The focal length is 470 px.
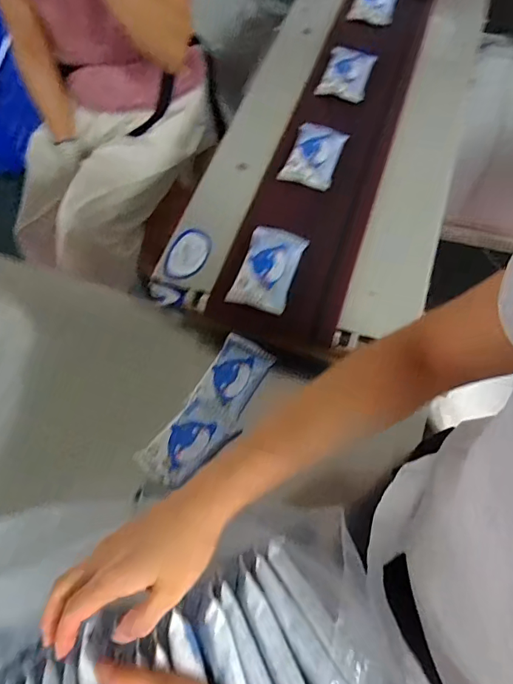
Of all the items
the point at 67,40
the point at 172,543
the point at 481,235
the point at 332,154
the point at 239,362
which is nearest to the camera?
the point at 172,543

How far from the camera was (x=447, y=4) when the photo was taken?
3.738 ft

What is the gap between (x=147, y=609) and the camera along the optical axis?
1.008 ft

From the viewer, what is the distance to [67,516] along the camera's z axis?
43.3cm

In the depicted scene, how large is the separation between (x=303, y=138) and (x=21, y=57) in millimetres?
635

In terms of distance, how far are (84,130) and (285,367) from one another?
76.7 cm

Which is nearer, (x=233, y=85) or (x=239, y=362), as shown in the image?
(x=239, y=362)

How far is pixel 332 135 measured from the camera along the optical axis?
2.810 ft

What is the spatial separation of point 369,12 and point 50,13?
66.5 centimetres

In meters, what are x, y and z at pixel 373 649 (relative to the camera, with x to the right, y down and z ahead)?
(0.083, 0.218, 0.318)

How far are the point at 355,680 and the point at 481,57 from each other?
146.0cm

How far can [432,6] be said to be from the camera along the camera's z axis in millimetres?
1110

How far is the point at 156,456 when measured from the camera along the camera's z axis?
67.3 cm

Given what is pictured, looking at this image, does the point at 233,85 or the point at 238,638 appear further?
the point at 233,85

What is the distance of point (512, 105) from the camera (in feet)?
4.472

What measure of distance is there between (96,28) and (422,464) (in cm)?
96.9

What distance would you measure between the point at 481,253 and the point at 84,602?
5.671 feet

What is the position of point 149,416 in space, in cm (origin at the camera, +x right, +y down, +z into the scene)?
(-24.6, 17.8, 107.5)

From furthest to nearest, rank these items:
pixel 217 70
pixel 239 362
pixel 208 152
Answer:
1. pixel 208 152
2. pixel 217 70
3. pixel 239 362

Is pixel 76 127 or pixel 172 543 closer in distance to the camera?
pixel 172 543

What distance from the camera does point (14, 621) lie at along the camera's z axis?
0.405 m

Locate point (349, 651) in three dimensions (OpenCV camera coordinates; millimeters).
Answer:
(66, 221, 319)

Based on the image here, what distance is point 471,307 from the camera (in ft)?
1.146
